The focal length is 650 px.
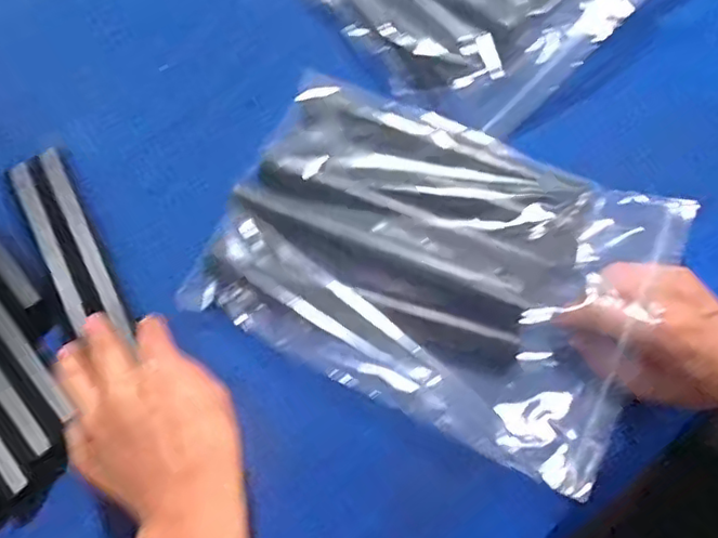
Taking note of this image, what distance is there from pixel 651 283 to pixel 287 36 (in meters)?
0.357

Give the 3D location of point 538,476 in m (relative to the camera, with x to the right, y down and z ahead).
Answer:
(0.115, 0.131, 0.393)

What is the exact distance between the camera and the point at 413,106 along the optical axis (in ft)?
1.630

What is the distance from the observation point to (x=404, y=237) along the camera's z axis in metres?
0.466

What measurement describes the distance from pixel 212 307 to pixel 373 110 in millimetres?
188

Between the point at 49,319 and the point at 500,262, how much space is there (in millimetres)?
327

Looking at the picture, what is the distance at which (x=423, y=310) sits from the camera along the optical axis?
1.479 ft

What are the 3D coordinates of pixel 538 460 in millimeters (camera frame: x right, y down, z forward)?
(117, 122, 399)

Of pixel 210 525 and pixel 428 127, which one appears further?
pixel 428 127

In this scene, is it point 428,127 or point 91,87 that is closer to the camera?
point 428,127

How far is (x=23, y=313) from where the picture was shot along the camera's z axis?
0.508 m

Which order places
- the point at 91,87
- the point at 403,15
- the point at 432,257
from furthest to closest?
the point at 91,87, the point at 403,15, the point at 432,257

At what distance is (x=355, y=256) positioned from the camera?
46.5 centimetres

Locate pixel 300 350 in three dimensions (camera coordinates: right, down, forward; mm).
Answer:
(-36, 56, 455)

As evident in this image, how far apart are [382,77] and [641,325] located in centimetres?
27.6

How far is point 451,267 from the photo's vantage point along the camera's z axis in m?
0.455

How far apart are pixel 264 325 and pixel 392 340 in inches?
3.68

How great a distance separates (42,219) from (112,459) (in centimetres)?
21.4

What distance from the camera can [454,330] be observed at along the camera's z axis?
0.445 meters

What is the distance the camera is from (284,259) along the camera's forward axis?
469mm

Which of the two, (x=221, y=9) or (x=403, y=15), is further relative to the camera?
(x=221, y=9)

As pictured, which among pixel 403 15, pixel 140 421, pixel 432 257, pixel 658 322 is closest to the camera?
pixel 658 322

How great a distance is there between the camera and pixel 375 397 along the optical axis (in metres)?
0.442
